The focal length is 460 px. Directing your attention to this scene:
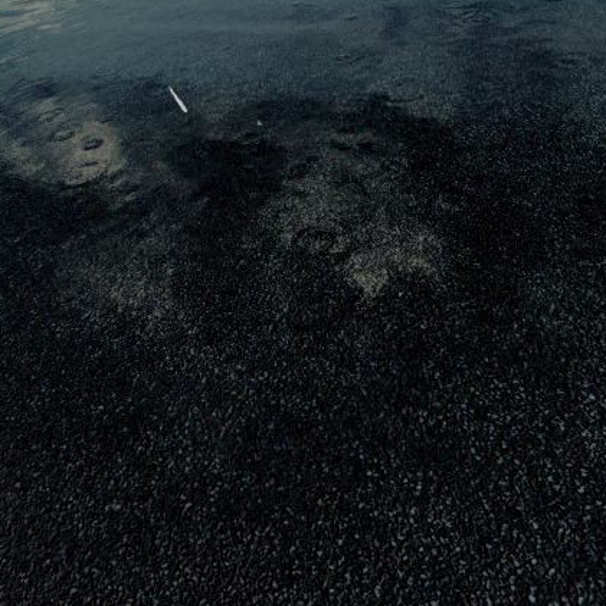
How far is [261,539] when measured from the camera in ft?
3.85

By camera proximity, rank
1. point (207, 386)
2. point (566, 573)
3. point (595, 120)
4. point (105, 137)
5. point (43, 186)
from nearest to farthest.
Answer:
point (566, 573) → point (207, 386) → point (595, 120) → point (43, 186) → point (105, 137)

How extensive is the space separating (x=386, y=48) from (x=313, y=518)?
3021 millimetres

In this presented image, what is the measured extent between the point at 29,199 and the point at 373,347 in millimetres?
2079

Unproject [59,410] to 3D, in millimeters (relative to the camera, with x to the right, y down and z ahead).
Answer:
(-765, 333, 1540)

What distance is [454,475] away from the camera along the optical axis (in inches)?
46.2

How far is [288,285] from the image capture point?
5.62ft

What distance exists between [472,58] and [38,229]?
2.66 metres

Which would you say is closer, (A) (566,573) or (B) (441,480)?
(A) (566,573)

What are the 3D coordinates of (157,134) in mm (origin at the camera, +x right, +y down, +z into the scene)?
(-869, -1025, 2746)

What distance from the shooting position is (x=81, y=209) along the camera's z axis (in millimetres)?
2326

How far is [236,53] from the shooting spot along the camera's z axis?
3460 mm

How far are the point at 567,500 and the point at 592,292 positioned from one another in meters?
0.68

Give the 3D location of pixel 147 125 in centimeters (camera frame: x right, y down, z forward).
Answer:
(-97, -112, 285)

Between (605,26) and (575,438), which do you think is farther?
(605,26)

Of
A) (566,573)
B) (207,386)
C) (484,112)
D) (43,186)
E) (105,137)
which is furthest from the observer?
(105,137)

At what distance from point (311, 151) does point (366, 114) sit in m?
0.44

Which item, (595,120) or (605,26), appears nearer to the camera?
(595,120)

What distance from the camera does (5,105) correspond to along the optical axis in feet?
11.6

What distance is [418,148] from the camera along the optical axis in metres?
2.15

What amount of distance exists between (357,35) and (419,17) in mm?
517

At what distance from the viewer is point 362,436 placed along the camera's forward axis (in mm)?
1285

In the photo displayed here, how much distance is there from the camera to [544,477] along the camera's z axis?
1.13m
